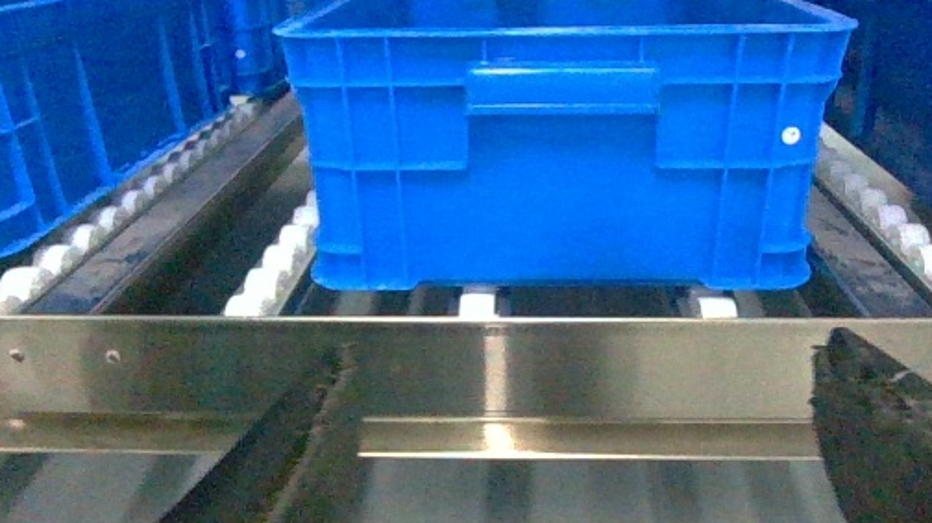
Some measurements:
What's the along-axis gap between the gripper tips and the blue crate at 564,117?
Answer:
~30.9cm.
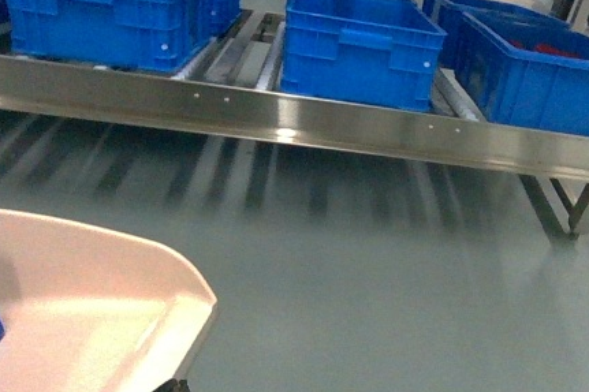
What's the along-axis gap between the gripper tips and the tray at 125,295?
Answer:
~15.4cm.
